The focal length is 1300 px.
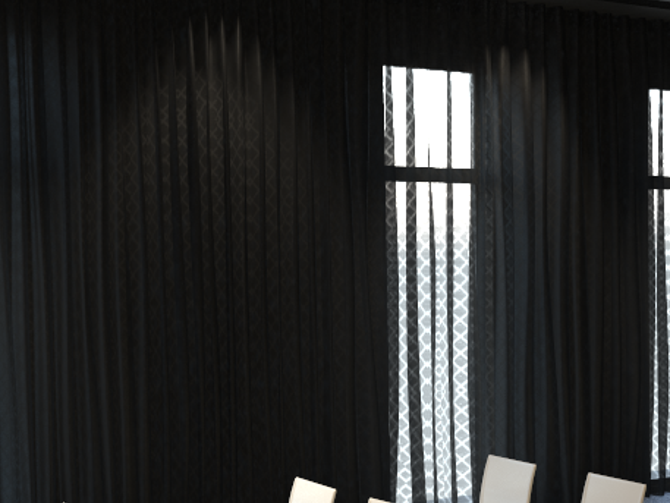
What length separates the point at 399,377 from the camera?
831 cm

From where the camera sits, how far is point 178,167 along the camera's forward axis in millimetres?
7544

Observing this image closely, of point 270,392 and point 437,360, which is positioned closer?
point 270,392

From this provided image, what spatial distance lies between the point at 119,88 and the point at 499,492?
3267 millimetres

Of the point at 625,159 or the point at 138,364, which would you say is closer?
the point at 138,364

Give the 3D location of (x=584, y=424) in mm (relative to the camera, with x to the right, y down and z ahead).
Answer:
(1720, 1195, 8833)

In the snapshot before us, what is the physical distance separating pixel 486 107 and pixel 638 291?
5.76 ft

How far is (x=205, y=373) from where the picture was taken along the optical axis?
25.2 feet

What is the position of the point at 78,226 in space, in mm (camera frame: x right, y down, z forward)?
(-1383, -127, 7322)

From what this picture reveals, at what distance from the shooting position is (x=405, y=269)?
823 cm

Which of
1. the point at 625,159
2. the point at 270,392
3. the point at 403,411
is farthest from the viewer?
the point at 625,159

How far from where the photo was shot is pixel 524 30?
28.5 feet

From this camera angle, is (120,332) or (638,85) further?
(638,85)

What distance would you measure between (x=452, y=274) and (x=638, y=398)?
70.6 inches

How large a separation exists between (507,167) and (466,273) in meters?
0.77

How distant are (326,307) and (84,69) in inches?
76.3

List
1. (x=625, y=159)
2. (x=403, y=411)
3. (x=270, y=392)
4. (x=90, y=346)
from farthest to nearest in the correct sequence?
1. (x=625, y=159)
2. (x=403, y=411)
3. (x=270, y=392)
4. (x=90, y=346)

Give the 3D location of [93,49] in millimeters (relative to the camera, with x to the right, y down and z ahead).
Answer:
(-1300, -1091, 7385)

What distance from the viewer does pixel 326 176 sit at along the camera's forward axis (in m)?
7.96

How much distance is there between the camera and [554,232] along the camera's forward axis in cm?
883

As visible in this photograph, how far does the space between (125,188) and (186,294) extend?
68cm

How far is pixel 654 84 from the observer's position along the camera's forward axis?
9.29 metres

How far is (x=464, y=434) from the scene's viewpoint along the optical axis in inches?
335
